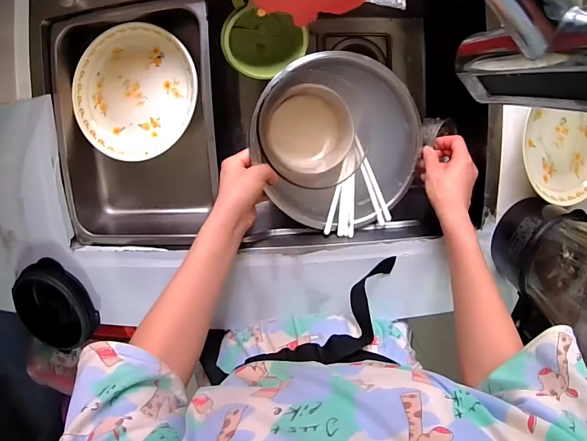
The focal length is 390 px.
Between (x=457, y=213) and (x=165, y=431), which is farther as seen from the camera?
(x=457, y=213)

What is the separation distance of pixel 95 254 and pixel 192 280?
0.713 feet

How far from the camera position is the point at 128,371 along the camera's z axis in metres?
0.332

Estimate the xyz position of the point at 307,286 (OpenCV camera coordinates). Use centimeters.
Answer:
(2.0, 9.7, 56.3)

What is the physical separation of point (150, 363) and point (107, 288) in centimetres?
25.5

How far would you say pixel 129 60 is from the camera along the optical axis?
52.6 cm

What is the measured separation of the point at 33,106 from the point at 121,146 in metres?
0.156

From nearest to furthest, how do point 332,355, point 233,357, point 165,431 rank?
point 165,431 → point 332,355 → point 233,357

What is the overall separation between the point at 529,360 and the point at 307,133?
1.484ft

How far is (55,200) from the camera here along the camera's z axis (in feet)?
1.698

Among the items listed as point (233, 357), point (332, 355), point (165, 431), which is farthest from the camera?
point (233, 357)

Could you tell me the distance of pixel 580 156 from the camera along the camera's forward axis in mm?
503

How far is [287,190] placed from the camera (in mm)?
569

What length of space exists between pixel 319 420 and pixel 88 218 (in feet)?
1.652

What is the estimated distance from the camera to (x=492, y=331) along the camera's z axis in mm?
419

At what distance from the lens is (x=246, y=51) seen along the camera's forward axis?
1.835 feet

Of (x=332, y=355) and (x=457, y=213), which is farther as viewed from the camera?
(x=457, y=213)

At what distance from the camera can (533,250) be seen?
1.478 feet

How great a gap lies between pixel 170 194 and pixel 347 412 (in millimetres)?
510

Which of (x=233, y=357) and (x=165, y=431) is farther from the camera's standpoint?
(x=233, y=357)

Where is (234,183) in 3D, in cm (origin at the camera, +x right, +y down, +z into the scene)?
(-7.7, -4.7, 50.6)

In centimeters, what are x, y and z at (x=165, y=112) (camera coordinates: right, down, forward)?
(-19.6, -16.0, 55.6)

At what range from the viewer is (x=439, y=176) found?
0.513m
